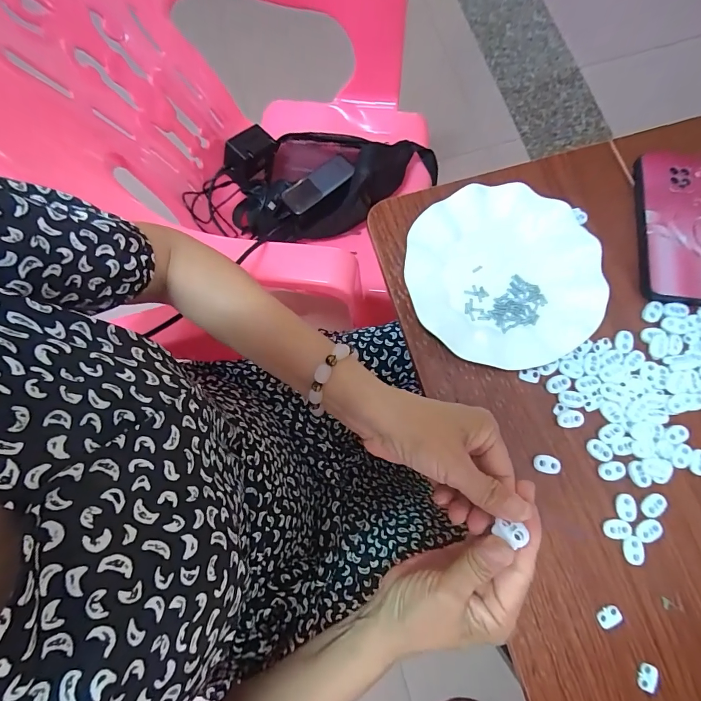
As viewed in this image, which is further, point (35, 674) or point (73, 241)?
point (73, 241)

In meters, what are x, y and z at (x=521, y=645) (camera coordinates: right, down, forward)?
(0.142, 0.244, 0.316)

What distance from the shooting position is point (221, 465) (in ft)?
0.855

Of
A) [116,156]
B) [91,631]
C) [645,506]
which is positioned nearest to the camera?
[91,631]

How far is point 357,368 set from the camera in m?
0.277

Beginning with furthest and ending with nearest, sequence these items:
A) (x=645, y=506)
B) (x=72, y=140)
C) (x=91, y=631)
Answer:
(x=72, y=140) → (x=645, y=506) → (x=91, y=631)

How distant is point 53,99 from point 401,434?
513 mm

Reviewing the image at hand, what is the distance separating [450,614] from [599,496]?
0.617 ft

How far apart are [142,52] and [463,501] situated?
664 mm

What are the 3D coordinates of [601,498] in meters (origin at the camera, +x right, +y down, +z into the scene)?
(0.224, 0.131, 0.340)

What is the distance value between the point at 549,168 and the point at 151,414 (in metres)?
0.451

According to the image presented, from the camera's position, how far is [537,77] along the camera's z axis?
111.2 cm

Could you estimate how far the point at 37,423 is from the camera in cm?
17.0

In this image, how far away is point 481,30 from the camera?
1.162 m

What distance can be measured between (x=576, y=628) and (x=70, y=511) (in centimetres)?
38.2

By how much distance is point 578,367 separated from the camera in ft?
1.199

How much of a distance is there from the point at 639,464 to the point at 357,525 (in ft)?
0.990

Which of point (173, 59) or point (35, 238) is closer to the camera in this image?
point (35, 238)

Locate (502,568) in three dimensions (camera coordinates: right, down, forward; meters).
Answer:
(0.100, 0.144, 0.252)

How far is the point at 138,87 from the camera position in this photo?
20.03 inches

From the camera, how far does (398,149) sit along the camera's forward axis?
636 millimetres

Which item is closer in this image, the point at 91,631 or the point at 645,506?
the point at 91,631

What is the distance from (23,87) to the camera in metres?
0.390
